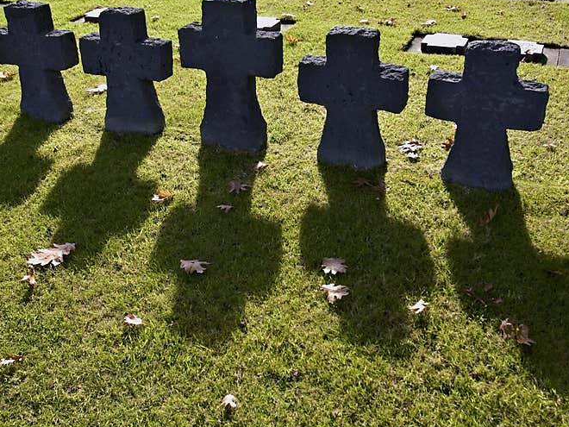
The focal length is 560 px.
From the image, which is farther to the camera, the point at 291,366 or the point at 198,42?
the point at 198,42

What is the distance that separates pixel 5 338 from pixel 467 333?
276cm

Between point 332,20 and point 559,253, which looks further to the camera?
point 332,20

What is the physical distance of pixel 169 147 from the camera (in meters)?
5.29

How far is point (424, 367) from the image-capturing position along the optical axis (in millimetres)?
3111

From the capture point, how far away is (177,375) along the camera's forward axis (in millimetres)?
3124

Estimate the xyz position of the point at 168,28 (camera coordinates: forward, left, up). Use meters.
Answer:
(8.19, 1.71, 2.72)

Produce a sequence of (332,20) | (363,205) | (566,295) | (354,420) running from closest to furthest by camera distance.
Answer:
(354,420)
(566,295)
(363,205)
(332,20)

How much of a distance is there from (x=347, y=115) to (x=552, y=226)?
5.88 feet

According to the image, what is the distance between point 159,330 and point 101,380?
17.6 inches

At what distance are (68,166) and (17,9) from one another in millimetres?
1676

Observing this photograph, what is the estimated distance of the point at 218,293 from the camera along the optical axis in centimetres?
363

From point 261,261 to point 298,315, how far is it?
0.56m

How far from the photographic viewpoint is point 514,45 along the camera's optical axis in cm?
394

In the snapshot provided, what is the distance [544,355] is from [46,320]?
9.68ft

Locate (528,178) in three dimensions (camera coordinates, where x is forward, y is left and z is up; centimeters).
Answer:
(469, -204, 30)

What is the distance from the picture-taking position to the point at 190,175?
488 centimetres

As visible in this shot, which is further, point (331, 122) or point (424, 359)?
point (331, 122)

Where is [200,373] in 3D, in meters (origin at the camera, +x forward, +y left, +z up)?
(3.13, 0.47, -0.89)

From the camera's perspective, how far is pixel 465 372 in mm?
3079

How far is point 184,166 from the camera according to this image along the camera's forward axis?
5.01 m

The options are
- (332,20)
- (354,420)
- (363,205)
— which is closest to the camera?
(354,420)

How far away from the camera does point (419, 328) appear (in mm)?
3351
